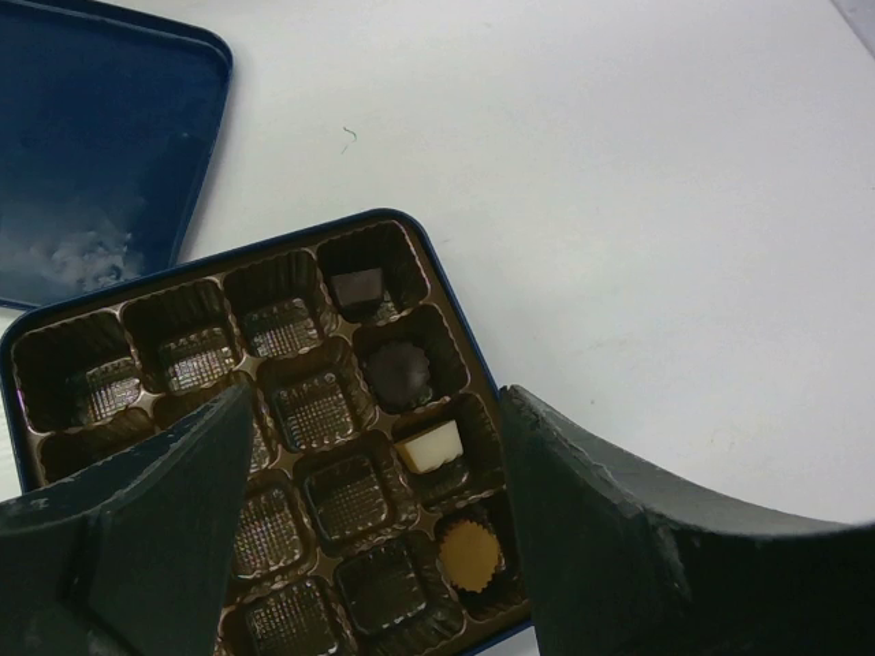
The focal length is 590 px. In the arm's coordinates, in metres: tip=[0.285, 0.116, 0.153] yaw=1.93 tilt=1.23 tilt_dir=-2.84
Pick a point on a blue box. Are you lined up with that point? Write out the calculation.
Blue box: at (316, 407)
Where the gripper would land if it went straight down: (337, 451)
Gap right in the image ≈ -0.007 m
Gap up in the image ≈ 0.023 m
Image right, in the arm's axes = (cos(yaw), sin(yaw)) = (cos(1.93), sin(1.93)) = (-0.352, 0.936)
Image up, in the arm's axes = (-sin(yaw), cos(yaw)) = (-0.936, -0.352)
Move = gap right × image right + gap up × image up = -0.007 × (-0.352, 0.936) + 0.023 × (-0.936, -0.352) = (-0.019, -0.015) m
New position = tip + move = (0.285, 0.116) + (-0.019, -0.015) = (0.266, 0.101) m
Distance to move = √((-0.019)² + (-0.015)²) = 0.024 m
Lined up (within 0.02 m)? 0.024 ≥ 0.02, so no
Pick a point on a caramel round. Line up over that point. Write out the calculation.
Caramel round: at (469, 550)
Where the gripper would land if it went straight down: (337, 451)
Gap right in the image ≈ 0.059 m
Gap up in the image ≈ -0.038 m
Image right, in the arm's axes = (cos(yaw), sin(yaw)) = (cos(1.93), sin(1.93)) = (-0.352, 0.936)
Image up, in the arm's axes = (-sin(yaw), cos(yaw)) = (-0.936, -0.352)
Move = gap right × image right + gap up × image up = 0.059 × (-0.352, 0.936) + (-0.038) × (-0.936, -0.352) = (0.015, 0.069) m
New position = tip + move = (0.285, 0.116) + (0.015, 0.069) = (0.300, 0.185) m
Distance to move = √(0.015² + 0.069²) = 0.071 m
Lined up before the move (within 0.02 m)? 0.071 ≥ 0.02, so no
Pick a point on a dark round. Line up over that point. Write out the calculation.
Dark round: at (397, 373)
Where the gripper would land if it went straight down: (337, 451)
Gap right in the image ≈ 0.029 m
Gap up in the image ≈ 0.040 m
Image right, in the arm's axes = (cos(yaw), sin(yaw)) = (cos(1.93), sin(1.93)) = (-0.352, 0.936)
Image up, in the arm's axes = (-sin(yaw), cos(yaw)) = (-0.936, -0.352)
Move = gap right × image right + gap up × image up = 0.029 × (-0.352, 0.936) + 0.040 × (-0.936, -0.352) = (-0.048, 0.013) m
New position = tip + move = (0.285, 0.116) + (-0.048, 0.013) = (0.237, 0.129) m
Distance to move = √((-0.048)² + 0.013²) = 0.050 m
Lined up before the move (within 0.02 m)? 0.050 ≥ 0.02, so no
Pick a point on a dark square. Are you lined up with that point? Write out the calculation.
Dark square: at (357, 287)
Where the gripper would land if it went straight down: (337, 451)
Gap right in the image ≈ 0.010 m
Gap up in the image ≈ 0.080 m
Image right, in the arm's axes = (cos(yaw), sin(yaw)) = (cos(1.93), sin(1.93)) = (-0.352, 0.936)
Image up, in the arm's axes = (-sin(yaw), cos(yaw)) = (-0.936, -0.352)
Move = gap right × image right + gap up × image up = 0.010 × (-0.352, 0.936) + 0.080 × (-0.936, -0.352) = (-0.078, -0.019) m
New position = tip + move = (0.285, 0.116) + (-0.078, -0.019) = (0.207, 0.097) m
Distance to move = √((-0.078)² + (-0.019)²) = 0.080 m
Lined up (within 0.02 m)? 0.080 ≥ 0.02, so no
